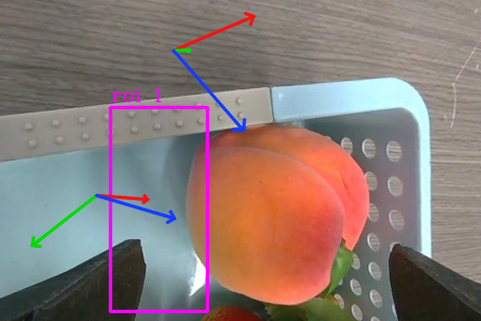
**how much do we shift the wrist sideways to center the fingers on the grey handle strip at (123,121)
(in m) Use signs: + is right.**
-0.038

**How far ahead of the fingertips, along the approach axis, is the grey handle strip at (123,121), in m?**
0.007

